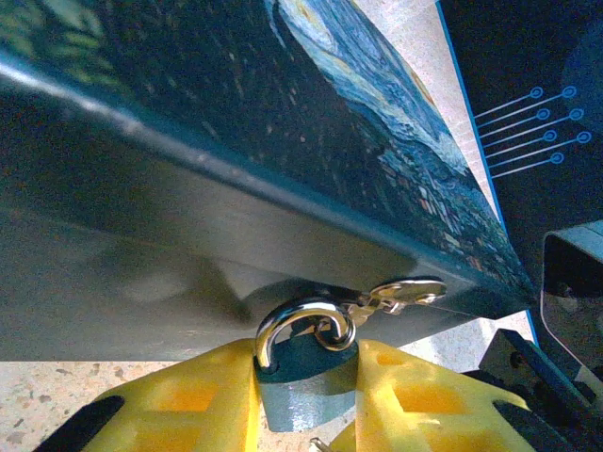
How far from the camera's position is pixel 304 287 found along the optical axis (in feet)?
0.283

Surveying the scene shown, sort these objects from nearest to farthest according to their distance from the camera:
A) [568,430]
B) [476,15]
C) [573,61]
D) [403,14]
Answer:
[568,430] < [403,14] < [573,61] < [476,15]

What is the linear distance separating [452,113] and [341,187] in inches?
20.16

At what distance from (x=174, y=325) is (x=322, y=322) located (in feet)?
0.131

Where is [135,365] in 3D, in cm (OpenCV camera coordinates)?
(-5.6, 4.7, 12.2)

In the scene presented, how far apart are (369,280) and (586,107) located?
2.123ft

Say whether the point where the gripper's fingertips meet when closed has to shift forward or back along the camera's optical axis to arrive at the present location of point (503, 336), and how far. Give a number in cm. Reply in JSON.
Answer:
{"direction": "forward", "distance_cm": 6.2}

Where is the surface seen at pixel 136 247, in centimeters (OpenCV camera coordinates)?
(-2.8, 0.4, 6.1)

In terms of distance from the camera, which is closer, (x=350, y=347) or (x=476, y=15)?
(x=350, y=347)

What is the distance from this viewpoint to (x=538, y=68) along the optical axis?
57.7 centimetres

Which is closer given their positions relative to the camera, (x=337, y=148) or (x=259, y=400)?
(x=337, y=148)

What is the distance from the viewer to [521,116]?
23.44 inches

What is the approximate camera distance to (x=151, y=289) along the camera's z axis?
7.6 cm

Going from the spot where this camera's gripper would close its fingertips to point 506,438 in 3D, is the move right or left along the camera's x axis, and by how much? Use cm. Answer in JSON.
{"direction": "right", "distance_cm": 2.9}

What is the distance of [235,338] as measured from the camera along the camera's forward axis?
11.4 cm

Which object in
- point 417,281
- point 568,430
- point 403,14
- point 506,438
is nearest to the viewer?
point 506,438

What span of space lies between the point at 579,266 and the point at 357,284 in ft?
0.261

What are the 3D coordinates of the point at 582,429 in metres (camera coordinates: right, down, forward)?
(0.090, 0.065, 0.116)

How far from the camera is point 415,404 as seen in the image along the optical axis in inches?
2.79

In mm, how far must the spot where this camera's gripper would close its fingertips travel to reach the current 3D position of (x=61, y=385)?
74

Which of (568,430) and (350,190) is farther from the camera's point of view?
(568,430)

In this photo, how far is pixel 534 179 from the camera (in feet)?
1.929

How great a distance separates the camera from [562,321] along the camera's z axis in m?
0.125

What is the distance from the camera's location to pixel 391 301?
8.5 centimetres

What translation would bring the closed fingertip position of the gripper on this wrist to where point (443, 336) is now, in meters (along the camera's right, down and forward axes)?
(0.118, 0.060, 0.215)

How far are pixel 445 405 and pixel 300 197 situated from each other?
4.9 cm

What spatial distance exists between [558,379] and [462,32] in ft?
2.234
